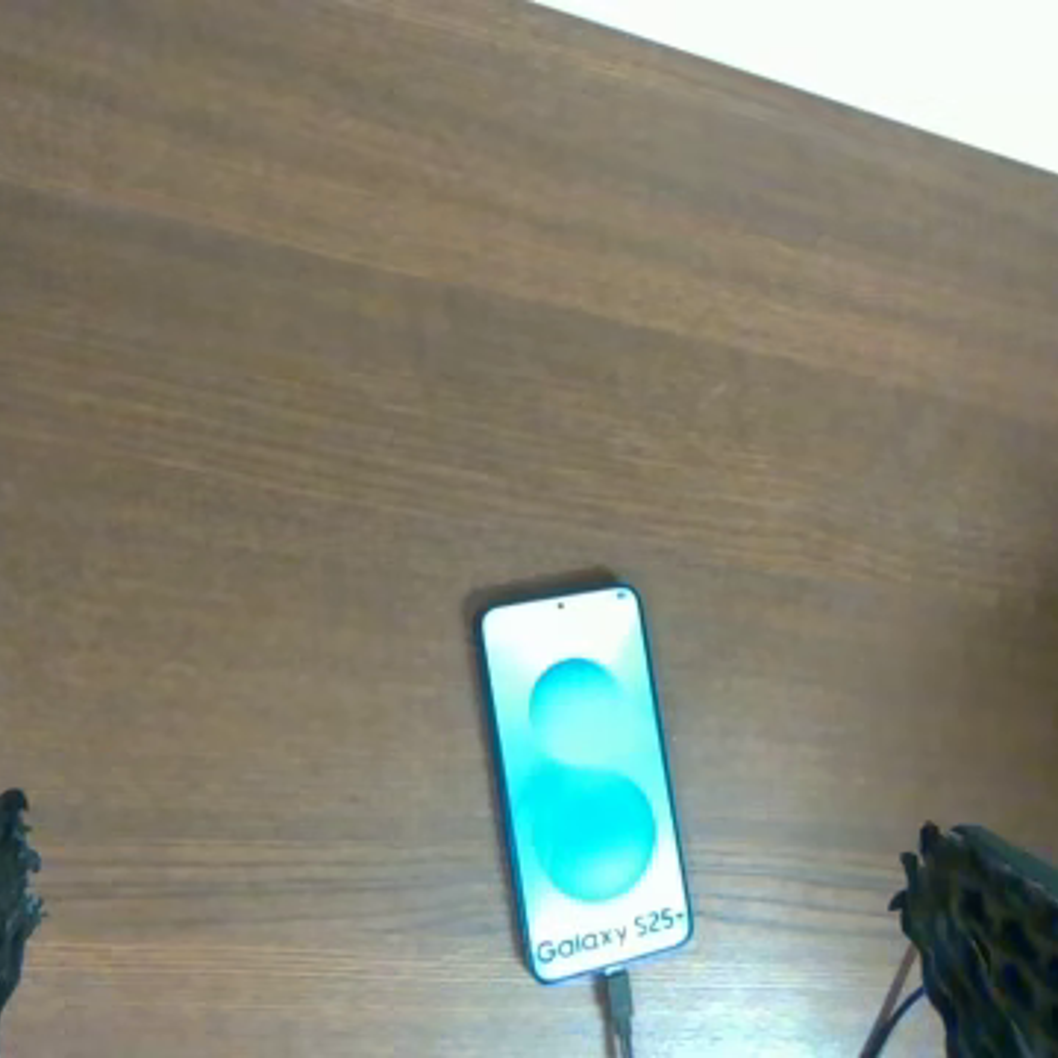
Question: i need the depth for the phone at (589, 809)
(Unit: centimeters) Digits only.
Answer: 40

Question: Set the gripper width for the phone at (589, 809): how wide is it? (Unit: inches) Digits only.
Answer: 3

